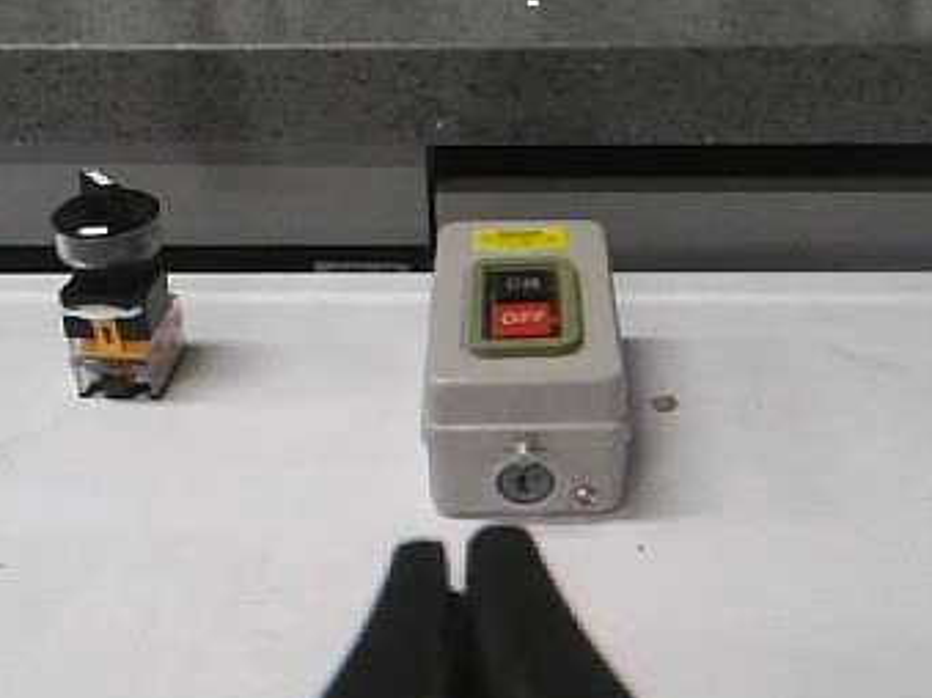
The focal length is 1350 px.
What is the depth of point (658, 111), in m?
0.487
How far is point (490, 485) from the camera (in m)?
0.388
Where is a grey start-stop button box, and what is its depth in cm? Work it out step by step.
Position in the image: (523, 375)
Edges: (428, 371), (623, 366)
Size in pixels = √((623 - 428)² + (371 - 366)²) = 195 px
True size ≈ 5.4 cm
Distance from the camera = focal length · true size / size in pixels = 1350 · 5.4 / 195 = 37.4 cm
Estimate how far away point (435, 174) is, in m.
0.527
